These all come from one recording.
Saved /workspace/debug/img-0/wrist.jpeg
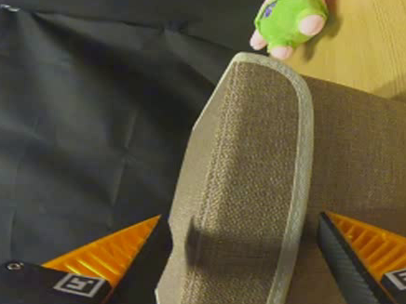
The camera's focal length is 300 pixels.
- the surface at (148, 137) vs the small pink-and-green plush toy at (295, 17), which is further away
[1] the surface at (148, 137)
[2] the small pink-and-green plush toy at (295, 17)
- 1
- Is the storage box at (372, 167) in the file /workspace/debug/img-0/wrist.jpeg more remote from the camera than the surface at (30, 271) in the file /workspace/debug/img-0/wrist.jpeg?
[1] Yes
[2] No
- 1
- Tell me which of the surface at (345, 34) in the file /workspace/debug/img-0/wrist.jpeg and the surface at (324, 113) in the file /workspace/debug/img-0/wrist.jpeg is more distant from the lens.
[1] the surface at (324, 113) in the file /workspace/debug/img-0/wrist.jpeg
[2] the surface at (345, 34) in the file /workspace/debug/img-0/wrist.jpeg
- 2
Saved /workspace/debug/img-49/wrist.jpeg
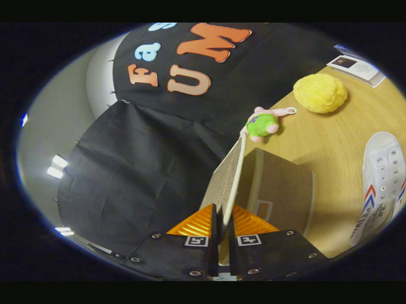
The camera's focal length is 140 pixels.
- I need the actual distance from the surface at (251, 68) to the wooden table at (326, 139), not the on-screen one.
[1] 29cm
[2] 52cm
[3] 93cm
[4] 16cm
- 2
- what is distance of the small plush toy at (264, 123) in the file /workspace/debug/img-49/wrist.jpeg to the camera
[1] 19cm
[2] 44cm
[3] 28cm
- 2
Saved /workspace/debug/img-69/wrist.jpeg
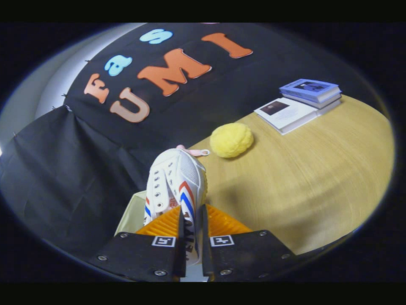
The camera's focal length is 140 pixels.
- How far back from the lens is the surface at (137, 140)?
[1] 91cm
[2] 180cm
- 1
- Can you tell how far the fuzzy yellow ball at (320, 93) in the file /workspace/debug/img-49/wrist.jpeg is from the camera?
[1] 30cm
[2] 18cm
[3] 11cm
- 2
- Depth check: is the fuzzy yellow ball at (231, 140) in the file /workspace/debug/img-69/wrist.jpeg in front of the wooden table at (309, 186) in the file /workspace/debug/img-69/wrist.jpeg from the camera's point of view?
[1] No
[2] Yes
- 1
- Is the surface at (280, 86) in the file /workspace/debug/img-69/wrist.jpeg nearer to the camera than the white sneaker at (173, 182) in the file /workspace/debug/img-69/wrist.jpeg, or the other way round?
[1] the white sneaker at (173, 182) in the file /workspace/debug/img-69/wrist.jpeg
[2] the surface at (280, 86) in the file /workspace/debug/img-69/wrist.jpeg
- 1
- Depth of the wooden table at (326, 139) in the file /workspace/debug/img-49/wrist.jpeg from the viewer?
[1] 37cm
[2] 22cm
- 2
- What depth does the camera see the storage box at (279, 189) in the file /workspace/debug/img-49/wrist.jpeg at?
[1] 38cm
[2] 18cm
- 2
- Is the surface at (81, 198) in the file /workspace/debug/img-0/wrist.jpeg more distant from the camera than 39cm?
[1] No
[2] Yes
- 2
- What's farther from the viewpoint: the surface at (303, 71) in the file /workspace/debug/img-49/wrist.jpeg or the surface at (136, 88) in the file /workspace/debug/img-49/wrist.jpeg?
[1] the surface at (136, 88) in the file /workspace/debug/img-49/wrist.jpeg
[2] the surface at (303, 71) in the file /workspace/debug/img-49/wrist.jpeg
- 1
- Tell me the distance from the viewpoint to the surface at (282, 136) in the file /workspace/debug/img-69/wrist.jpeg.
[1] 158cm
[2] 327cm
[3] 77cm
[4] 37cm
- 4
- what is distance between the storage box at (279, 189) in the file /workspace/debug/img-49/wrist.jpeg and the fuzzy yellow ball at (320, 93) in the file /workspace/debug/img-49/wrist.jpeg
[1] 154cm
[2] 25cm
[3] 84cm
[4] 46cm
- 2
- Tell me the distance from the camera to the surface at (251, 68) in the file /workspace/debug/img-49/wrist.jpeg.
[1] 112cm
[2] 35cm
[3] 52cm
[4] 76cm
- 3
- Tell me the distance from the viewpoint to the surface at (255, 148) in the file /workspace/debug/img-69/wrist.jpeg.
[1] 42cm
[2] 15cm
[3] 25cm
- 1
